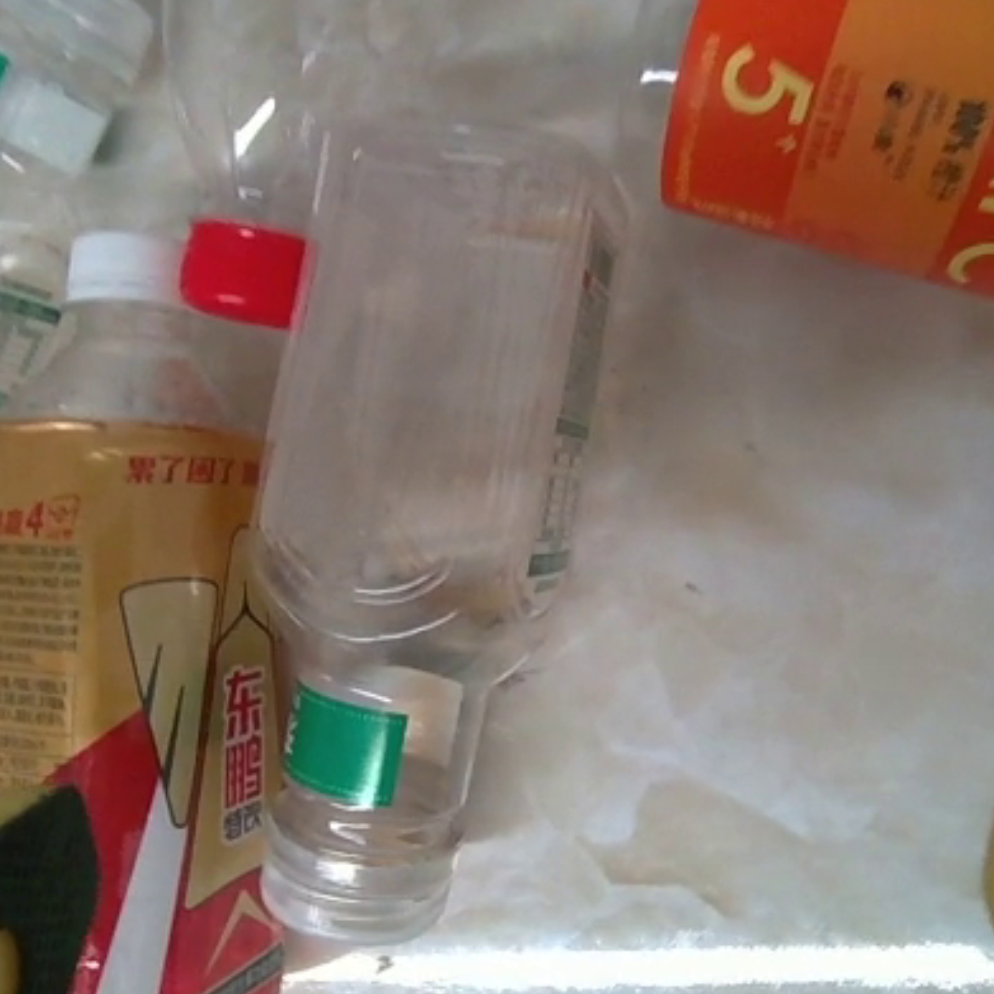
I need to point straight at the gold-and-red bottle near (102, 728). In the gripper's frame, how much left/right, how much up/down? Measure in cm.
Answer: 8.5 cm left, 6.0 cm down
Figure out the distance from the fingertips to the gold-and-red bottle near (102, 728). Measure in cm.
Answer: roughly 13.4 cm
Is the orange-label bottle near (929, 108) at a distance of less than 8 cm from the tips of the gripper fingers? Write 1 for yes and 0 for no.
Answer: 0
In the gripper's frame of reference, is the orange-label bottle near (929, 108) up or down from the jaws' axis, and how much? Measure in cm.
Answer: 5.4 cm up
